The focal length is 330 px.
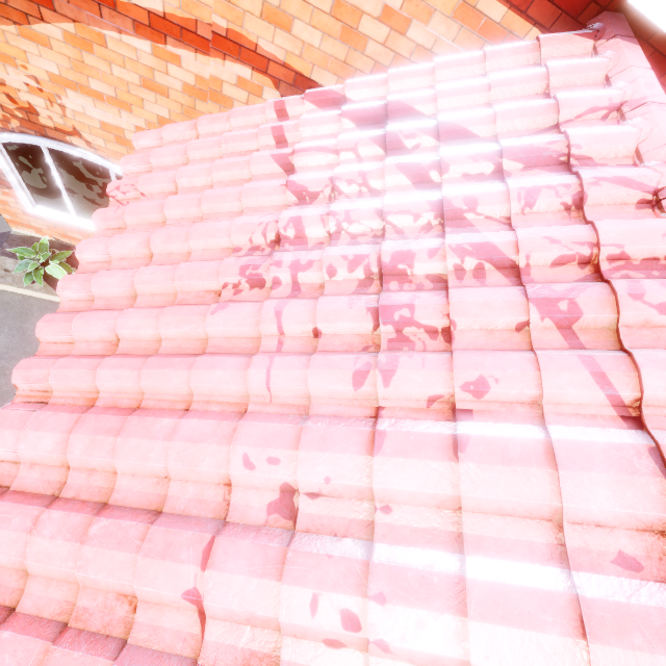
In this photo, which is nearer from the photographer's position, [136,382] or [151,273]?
[136,382]

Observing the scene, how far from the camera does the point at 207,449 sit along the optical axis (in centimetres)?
183

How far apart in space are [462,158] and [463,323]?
1.22 m

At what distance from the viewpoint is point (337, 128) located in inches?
111

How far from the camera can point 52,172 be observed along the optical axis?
441 cm

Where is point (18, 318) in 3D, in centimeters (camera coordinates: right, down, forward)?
(-515, -23, 545)

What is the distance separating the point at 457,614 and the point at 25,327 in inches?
276

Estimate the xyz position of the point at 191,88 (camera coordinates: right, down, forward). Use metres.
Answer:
(-1.39, -2.41, 3.28)

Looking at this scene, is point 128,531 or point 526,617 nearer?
point 526,617

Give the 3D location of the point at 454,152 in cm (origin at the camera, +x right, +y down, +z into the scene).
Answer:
(82, -123, 226)

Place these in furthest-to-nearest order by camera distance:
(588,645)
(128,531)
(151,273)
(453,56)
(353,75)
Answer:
(353,75)
(453,56)
(151,273)
(128,531)
(588,645)

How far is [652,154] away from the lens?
192 centimetres

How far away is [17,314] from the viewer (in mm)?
5457

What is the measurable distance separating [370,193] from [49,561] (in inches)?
117

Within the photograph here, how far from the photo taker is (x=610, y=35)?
2387 millimetres

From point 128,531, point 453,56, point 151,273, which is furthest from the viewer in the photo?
point 453,56

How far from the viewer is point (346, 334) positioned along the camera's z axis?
6.50 ft

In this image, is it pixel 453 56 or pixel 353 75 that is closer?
pixel 453 56

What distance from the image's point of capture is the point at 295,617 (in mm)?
1402

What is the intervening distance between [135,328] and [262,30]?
2673mm

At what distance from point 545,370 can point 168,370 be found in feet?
6.95

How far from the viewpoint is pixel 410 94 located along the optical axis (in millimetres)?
2682

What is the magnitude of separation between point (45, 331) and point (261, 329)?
190cm
